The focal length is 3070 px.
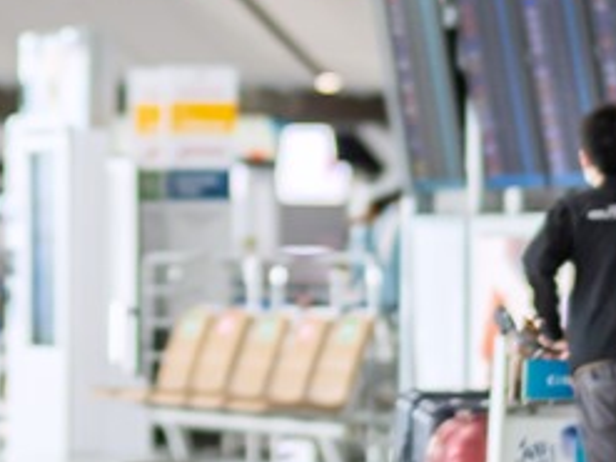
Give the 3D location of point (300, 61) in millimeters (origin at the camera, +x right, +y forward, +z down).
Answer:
(-88, 36130, -1992)

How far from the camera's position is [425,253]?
15403 mm

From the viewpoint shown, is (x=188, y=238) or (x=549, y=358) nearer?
(x=549, y=358)

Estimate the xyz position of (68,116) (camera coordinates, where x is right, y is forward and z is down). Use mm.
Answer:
(-1594, 20418, -766)

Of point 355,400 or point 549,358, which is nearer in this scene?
point 549,358

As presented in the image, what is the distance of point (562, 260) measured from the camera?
9.80 m

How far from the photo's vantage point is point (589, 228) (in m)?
9.67

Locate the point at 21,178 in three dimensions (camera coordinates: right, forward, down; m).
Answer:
(-1.93, 20.57, -0.35)

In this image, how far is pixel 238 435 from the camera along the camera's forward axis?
19881 millimetres

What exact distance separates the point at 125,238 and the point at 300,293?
1.19 meters

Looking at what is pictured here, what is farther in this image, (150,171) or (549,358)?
(150,171)

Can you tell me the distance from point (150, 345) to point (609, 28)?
19.5 feet

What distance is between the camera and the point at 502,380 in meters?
10.1

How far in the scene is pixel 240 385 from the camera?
17.5 meters

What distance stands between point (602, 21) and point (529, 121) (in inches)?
28.4

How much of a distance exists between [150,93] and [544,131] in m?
5.96

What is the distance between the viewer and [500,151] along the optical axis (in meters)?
14.8

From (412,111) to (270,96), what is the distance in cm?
2011

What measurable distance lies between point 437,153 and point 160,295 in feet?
14.7

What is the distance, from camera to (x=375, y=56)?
118 ft

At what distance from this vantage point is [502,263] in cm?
1464
